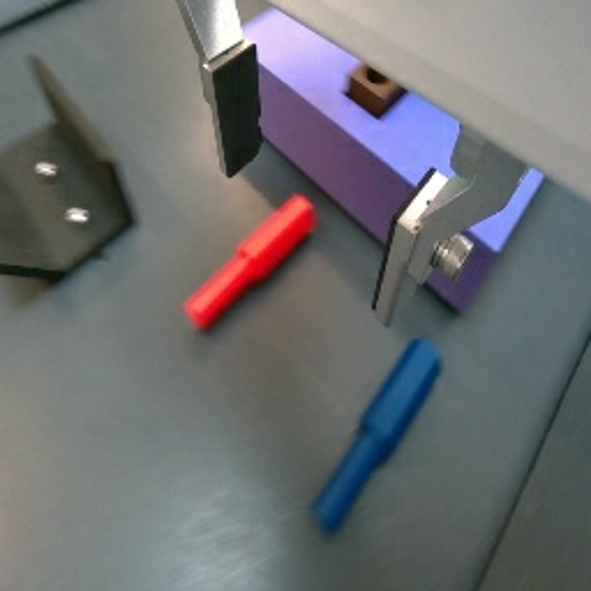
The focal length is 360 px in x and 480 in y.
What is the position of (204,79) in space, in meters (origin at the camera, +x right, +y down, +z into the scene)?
(-0.037, -0.070, 0.156)

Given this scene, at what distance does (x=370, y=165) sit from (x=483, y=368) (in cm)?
12.3

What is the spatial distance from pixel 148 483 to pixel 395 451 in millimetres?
138

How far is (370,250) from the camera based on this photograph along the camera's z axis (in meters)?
0.267

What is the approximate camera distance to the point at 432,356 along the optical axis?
210 millimetres

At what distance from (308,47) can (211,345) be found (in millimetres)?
189

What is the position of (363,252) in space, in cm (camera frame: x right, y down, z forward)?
(5.5, -2.4, 26.6)

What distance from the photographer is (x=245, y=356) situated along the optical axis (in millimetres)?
228

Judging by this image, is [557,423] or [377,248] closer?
[557,423]

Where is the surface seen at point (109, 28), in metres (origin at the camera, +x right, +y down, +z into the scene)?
(-0.192, -0.214, 0.382)

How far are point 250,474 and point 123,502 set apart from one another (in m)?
0.068

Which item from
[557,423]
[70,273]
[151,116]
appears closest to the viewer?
[557,423]

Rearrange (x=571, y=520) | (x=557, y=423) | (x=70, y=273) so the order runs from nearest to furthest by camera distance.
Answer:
(x=571, y=520) → (x=557, y=423) → (x=70, y=273)

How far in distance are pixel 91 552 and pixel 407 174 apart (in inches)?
9.30

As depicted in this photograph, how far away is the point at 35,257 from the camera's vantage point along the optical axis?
0.234 m

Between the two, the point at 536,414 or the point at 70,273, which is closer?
the point at 536,414

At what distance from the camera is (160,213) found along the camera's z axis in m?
0.275

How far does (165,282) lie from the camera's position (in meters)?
0.249

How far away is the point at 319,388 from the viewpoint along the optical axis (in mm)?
221

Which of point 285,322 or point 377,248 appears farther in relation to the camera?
point 377,248

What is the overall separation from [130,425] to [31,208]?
6.11 inches

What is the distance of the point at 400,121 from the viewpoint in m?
0.246

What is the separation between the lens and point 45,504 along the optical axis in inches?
7.42
